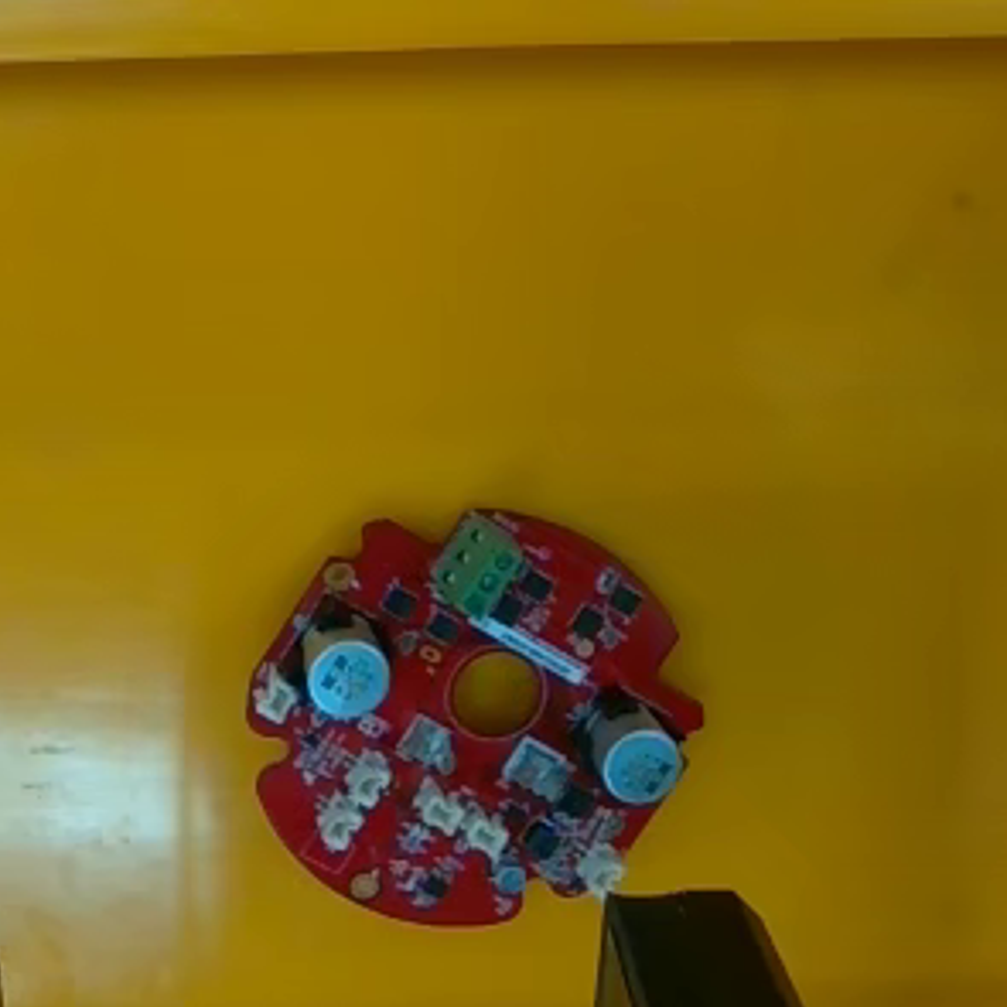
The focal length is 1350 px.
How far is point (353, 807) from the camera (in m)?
0.272
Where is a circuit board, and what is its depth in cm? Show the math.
Location: (384, 797)
Edges: (363, 906), (572, 534)
Apparent span = √((572 − 363)² + (906 − 534)²) = 427 px
Physical span ≈ 9.0 cm
Distance from the camera = focal length × physical span / apparent span = 1350 × 9.0 / 427 = 28.5 cm
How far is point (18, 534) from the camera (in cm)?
27.1
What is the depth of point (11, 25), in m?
0.178
